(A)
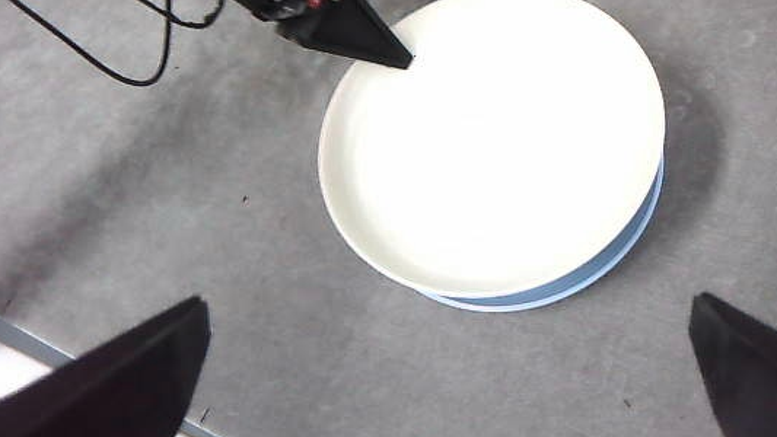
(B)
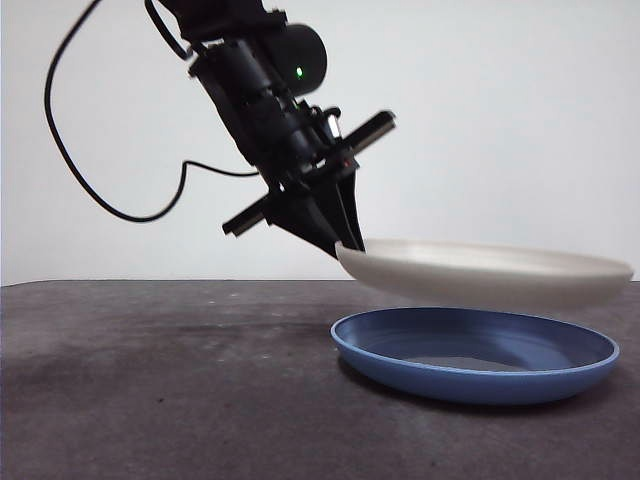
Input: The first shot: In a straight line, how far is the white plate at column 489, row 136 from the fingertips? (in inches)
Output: Roughly 11.6 inches
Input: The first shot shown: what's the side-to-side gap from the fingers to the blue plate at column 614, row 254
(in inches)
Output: Right 3.6 inches
